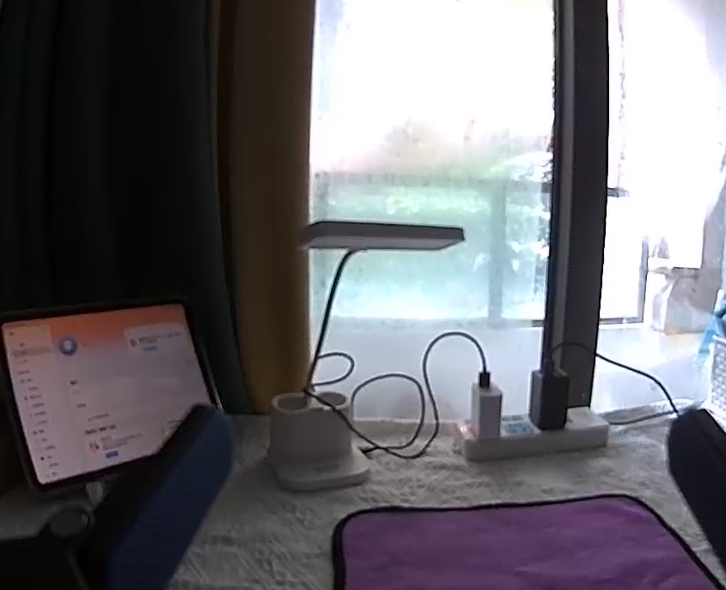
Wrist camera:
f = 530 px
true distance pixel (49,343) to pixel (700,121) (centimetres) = 100.0
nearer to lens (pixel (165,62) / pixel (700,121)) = pixel (165,62)
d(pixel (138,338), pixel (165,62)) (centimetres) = 30.5
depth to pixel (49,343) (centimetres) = 46.7
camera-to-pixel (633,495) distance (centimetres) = 46.6
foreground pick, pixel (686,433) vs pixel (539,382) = pixel (686,433)
